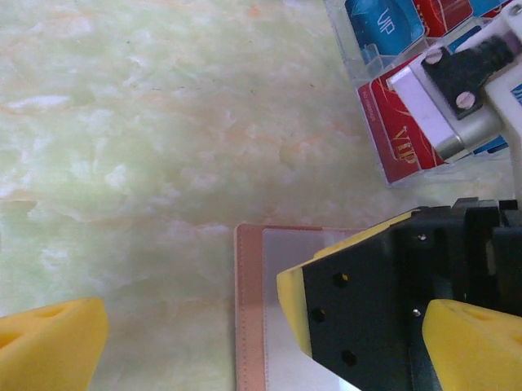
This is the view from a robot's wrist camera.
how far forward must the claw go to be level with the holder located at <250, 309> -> 0.059 m.
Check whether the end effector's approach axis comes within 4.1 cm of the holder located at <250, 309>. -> No.
